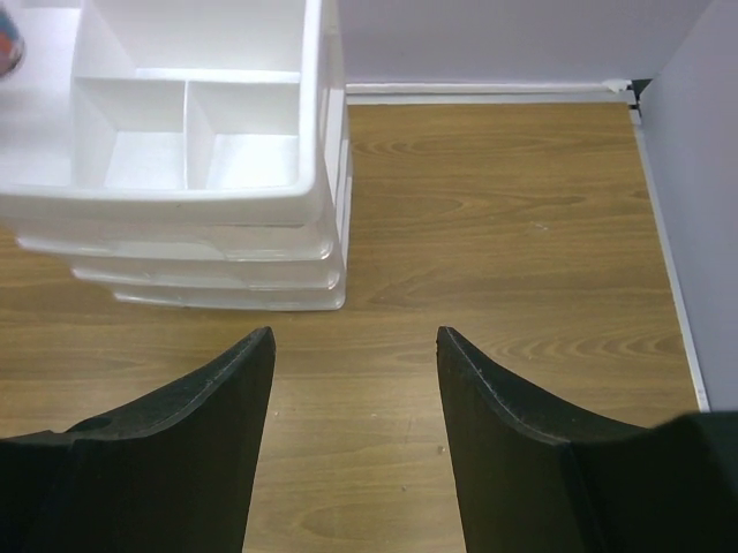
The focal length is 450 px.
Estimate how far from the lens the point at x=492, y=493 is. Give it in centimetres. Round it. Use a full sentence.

The depth of the point at x=492, y=493 is 8 cm.

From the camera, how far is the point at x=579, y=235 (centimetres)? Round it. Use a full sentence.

Along the camera's viewing axis, the point at x=579, y=235 is 48 cm out.

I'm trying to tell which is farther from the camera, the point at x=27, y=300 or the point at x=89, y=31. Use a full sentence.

Seen from the camera, of the point at x=27, y=300 and the point at x=89, y=31 the further one is the point at x=27, y=300.

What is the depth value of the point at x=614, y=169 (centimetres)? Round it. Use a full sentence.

Measured from the camera, the point at x=614, y=169 is 51 cm away.

